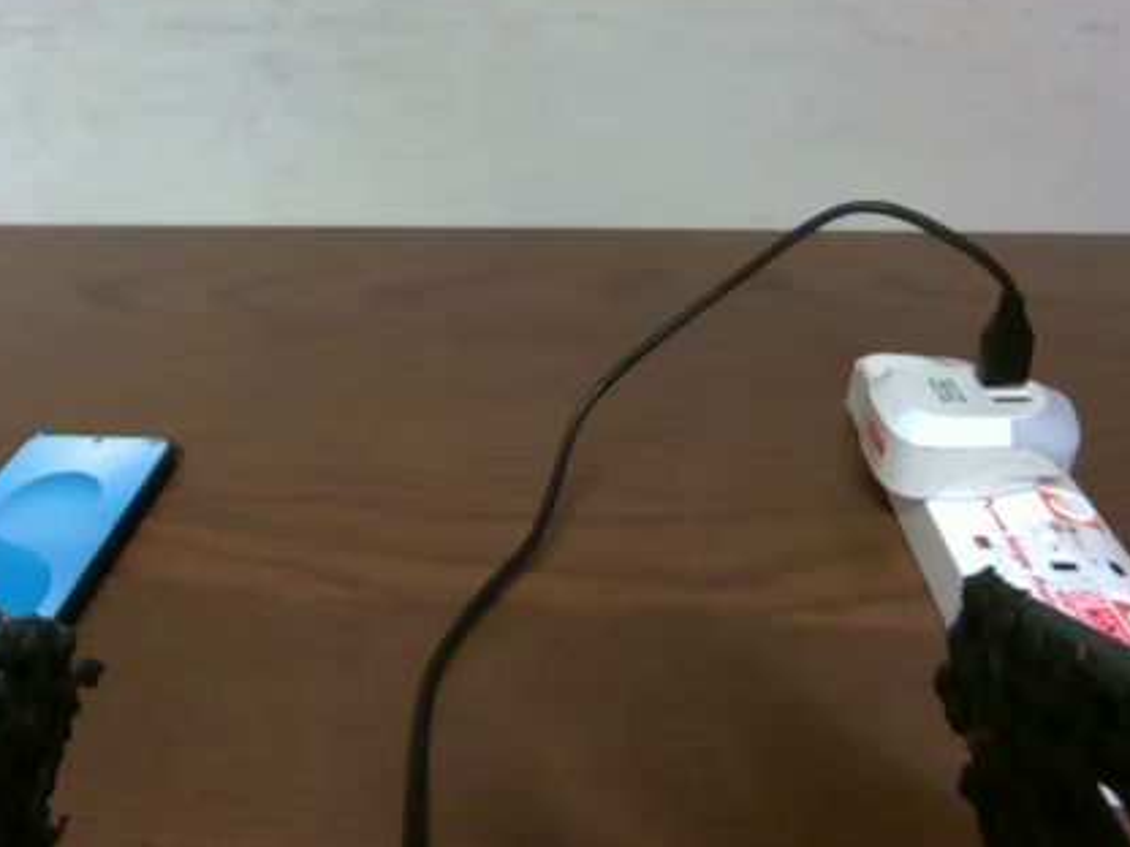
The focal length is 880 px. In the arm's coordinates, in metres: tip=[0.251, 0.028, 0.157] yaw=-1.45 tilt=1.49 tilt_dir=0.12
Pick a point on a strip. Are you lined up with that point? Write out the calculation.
Strip: at (1011, 509)
Where the gripper would land if it went straight down: below the image
Offset right in the image ~ 0.181 m
Offset up in the image ~ 0.180 m
Image right, in the arm's axes = (cos(yaw), sin(yaw)) = (cos(-1.45), sin(-1.45)) = (0.121, -0.993)
Image up, in the arm's axes = (-sin(yaw), cos(yaw)) = (0.993, 0.121)
Move = offset right * image right + offset up * image up = 0.181 * (0.121, -0.993) + 0.180 * (0.993, 0.121) = (0.201, -0.158) m
New position = tip + move = (0.251, 0.028) + (0.201, -0.158) = (0.452, -0.130) m
Distance to move = sqrt(0.201**2 + (-0.158)**2) = 0.256 m
Lined up (within 0.02 m)? 0.256 >= 0.02, so no
